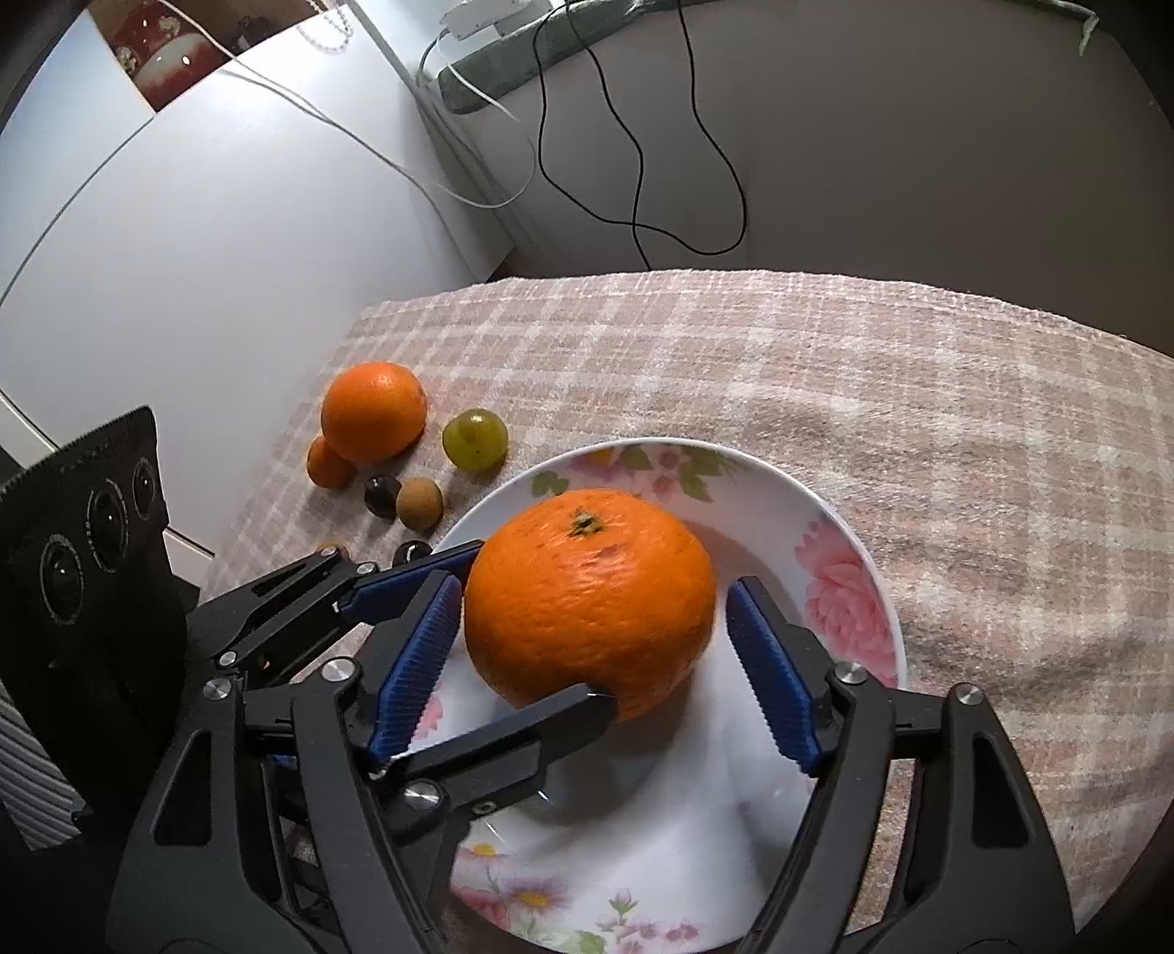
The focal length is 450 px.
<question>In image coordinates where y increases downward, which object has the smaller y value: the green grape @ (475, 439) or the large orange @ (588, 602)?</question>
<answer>the green grape</answer>
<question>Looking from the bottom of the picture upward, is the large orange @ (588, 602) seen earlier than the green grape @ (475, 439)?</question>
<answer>yes</answer>
